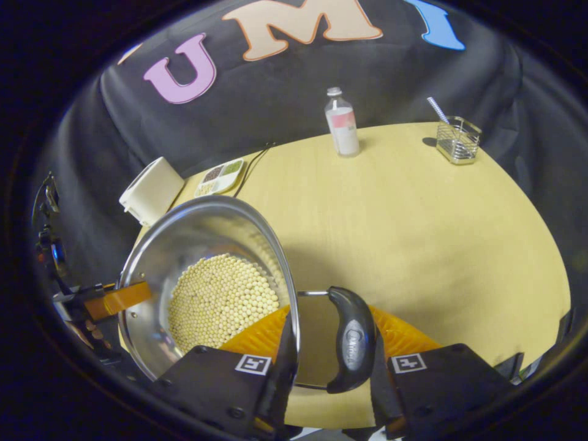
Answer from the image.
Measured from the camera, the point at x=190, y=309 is 20 cm away.
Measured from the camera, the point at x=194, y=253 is 24 cm away.
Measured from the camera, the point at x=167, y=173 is 57 cm away.
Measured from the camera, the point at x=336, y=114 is 36 cm away.
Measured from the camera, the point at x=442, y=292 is 20 cm away.
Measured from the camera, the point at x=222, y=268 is 22 cm away.
